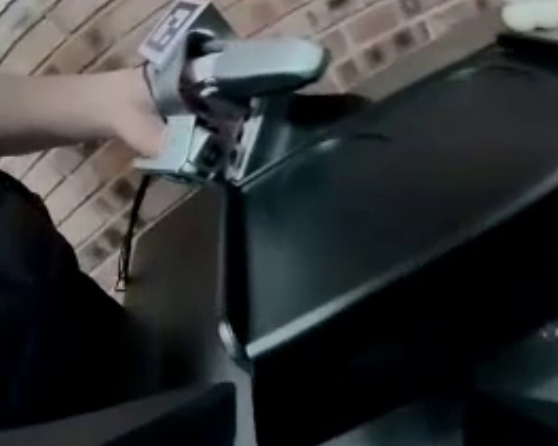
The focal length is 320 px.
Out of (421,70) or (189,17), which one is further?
(421,70)

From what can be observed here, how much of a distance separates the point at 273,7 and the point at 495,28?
0.389 metres

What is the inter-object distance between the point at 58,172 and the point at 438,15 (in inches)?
33.57

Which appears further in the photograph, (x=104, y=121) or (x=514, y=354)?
(x=104, y=121)

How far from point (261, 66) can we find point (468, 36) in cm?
45.4

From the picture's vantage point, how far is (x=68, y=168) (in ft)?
1.951

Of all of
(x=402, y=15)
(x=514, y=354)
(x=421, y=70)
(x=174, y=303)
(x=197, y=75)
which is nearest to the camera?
(x=514, y=354)

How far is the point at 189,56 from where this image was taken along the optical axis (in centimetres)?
23.1

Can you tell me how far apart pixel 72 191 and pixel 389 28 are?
2.375ft

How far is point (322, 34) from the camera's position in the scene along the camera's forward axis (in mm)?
563

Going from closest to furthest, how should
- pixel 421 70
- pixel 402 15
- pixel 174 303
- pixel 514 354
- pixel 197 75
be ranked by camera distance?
pixel 514 354 < pixel 197 75 < pixel 174 303 < pixel 421 70 < pixel 402 15

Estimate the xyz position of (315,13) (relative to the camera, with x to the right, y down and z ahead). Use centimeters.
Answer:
(5.8, -39.6, 54.1)

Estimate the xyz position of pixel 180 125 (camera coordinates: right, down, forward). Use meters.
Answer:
(-0.077, -0.074, 0.241)

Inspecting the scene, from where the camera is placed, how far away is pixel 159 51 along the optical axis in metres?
0.235

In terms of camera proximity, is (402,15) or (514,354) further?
(402,15)

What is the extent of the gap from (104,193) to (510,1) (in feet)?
2.561

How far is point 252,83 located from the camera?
0.652ft

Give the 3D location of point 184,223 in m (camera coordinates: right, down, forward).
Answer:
(-0.134, 0.000, 0.455)

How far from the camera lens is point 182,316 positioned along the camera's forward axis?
0.302m

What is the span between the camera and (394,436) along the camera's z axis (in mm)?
131

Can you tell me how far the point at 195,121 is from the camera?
0.771 feet

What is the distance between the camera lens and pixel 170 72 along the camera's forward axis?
22.7cm

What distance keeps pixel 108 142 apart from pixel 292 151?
0.486 meters
